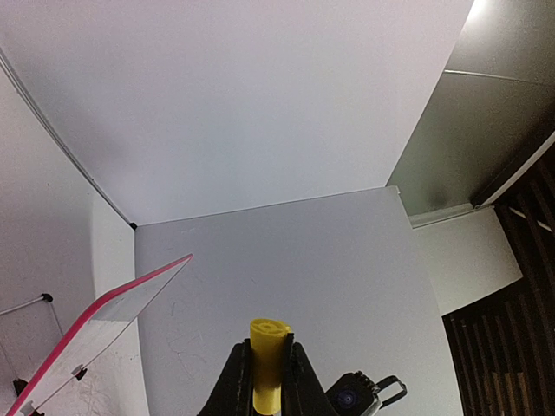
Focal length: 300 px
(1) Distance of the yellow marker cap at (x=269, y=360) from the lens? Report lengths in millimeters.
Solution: ~85mm
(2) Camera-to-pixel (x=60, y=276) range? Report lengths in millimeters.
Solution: ~460mm
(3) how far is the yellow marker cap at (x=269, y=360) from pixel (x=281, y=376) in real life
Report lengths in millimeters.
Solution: ~9mm
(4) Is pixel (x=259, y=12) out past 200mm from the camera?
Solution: yep
